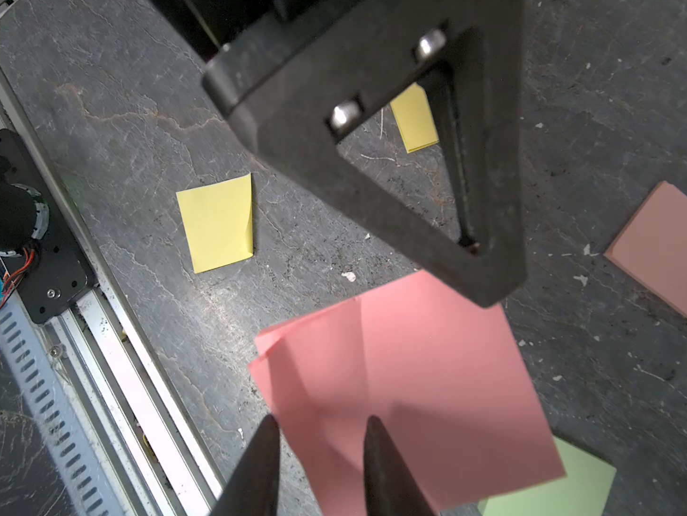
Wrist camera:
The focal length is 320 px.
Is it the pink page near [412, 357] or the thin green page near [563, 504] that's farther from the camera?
thin green page

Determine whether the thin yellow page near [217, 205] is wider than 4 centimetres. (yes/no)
yes

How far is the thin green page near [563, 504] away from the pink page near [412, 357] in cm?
27.0

